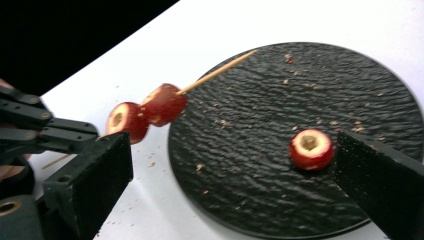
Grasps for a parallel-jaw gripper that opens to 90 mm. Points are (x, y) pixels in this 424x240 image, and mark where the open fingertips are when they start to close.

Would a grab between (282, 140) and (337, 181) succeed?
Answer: Yes

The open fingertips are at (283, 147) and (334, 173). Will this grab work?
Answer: Yes

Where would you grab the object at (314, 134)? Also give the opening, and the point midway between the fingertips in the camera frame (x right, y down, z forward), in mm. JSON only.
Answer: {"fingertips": [[276, 153], [349, 158]], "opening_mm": 53, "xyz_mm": [77, 28, 169]}

